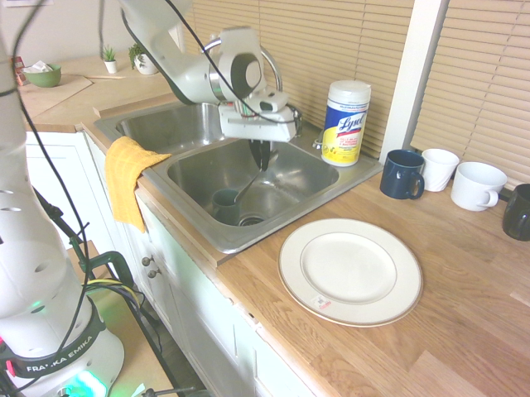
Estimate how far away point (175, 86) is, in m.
0.660
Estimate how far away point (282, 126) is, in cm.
74.5
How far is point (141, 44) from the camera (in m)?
0.556
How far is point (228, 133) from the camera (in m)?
0.844
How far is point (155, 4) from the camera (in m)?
0.435
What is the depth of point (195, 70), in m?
0.637
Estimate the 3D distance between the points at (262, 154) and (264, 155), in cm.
0.5
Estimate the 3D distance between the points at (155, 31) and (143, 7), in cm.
6.0
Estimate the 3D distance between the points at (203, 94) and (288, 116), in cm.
20.0
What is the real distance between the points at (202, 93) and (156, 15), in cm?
20.6
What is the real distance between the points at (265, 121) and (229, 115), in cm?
9.9
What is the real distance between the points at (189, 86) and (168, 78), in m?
0.042
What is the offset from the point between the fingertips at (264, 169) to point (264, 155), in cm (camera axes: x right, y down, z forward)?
0.0, -3.2, -4.3
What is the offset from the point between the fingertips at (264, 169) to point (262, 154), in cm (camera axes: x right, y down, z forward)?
-0.4, -3.4, -4.2
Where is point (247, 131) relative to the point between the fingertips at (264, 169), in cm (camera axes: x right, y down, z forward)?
-4.3, -8.8, -6.9
